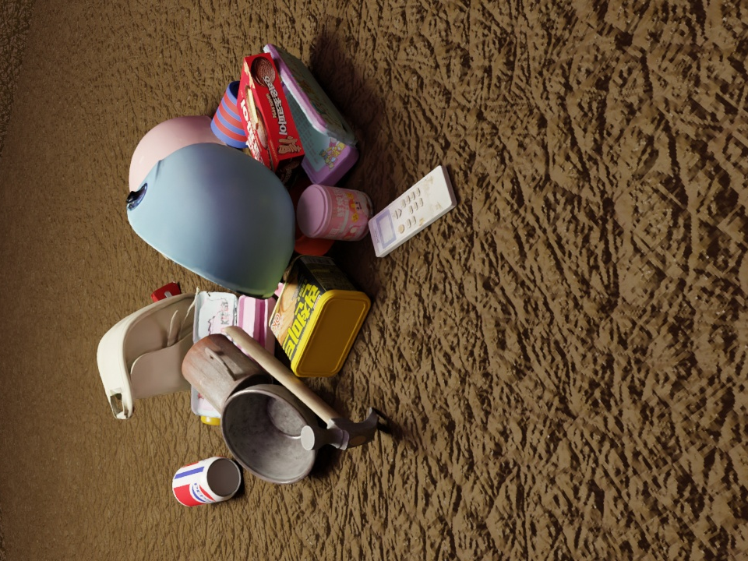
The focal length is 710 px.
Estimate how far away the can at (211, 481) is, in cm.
118.5
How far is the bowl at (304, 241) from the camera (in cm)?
99.9
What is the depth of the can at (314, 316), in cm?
93.7
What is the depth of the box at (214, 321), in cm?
112.4
